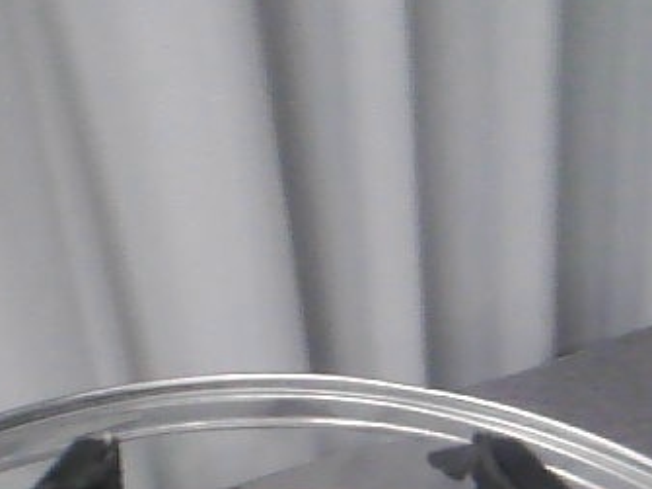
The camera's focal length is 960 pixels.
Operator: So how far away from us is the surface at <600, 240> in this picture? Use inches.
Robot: 30.9 in, roughly.
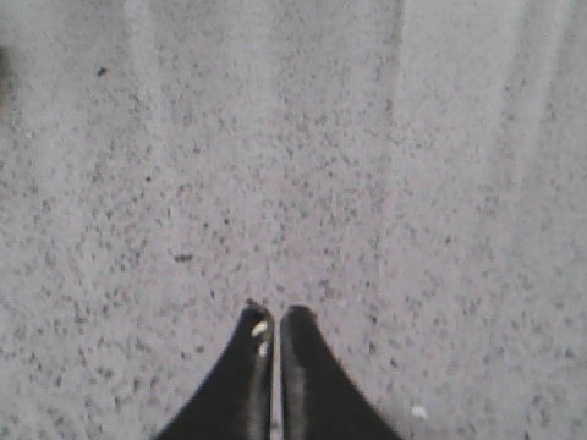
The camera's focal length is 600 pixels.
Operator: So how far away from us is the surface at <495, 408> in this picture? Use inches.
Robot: 6.2 in, roughly.
